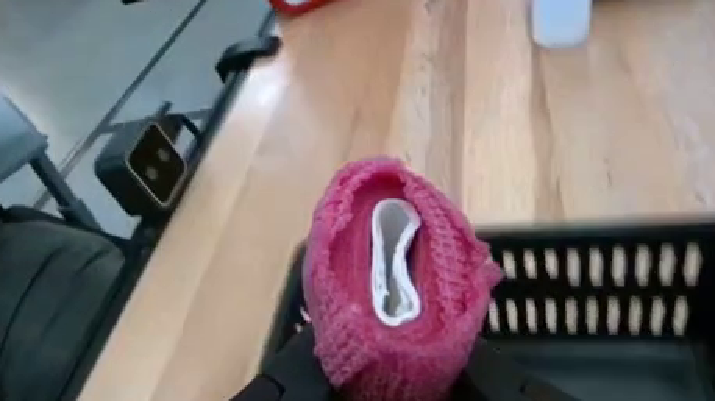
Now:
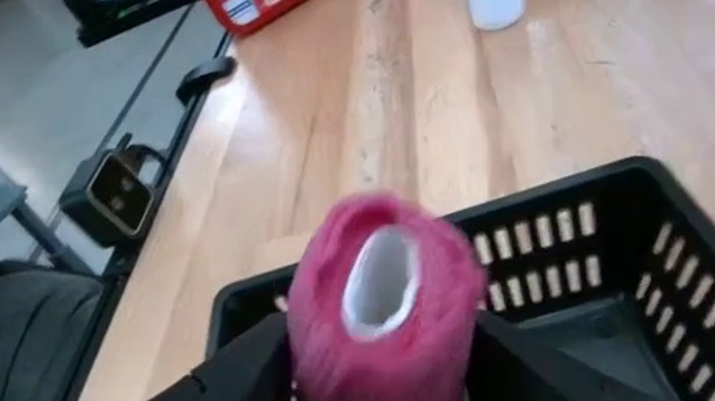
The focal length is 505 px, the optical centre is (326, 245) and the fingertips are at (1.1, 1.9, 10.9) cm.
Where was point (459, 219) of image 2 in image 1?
[509, 236]
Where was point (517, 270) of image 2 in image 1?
[575, 297]
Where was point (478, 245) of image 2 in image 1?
[526, 262]
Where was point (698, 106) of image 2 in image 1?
out of view
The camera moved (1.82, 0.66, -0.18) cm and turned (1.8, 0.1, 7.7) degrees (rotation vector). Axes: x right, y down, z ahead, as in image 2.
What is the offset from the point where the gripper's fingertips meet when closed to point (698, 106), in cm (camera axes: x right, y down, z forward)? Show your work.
Same point in image 1: out of view, so can't triangulate
Depth by eye ≈ 22.7 cm
Right of the camera ≈ 17.0 cm
Down from the camera ≈ -6.3 cm
From the fingertips = (right, down, depth) − fingertips = (17.0, -6.3, 22.7) − (1.1, 1.9, 10.9) = (15.9, -8.2, 11.8) cm
Would the fingertips close on that exact spot? no
